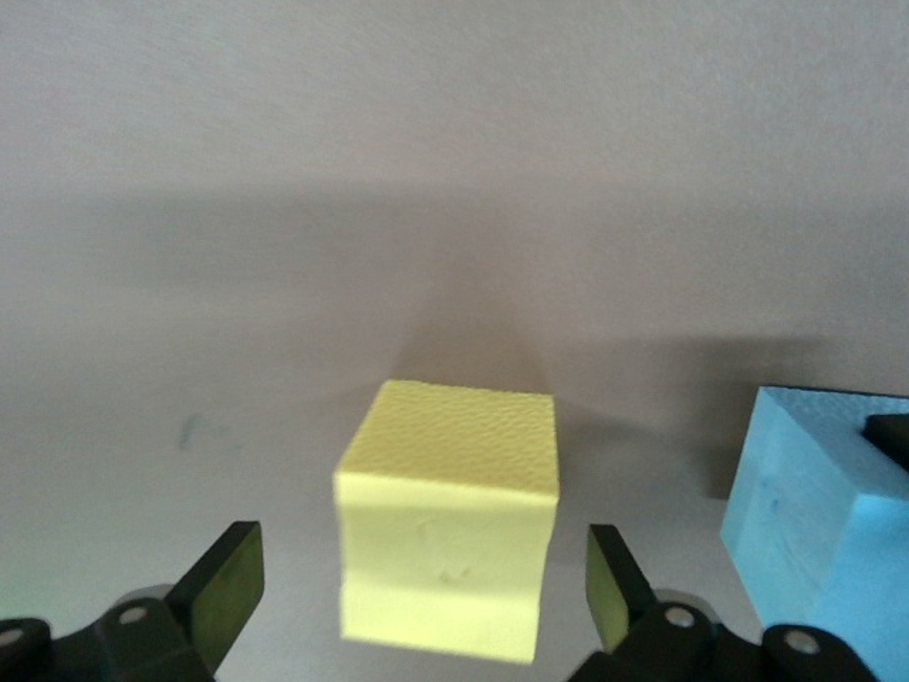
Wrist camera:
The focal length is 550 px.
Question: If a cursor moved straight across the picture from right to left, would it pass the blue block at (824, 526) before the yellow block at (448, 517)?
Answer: Yes.

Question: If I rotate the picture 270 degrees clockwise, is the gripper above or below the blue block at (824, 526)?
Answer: Below.

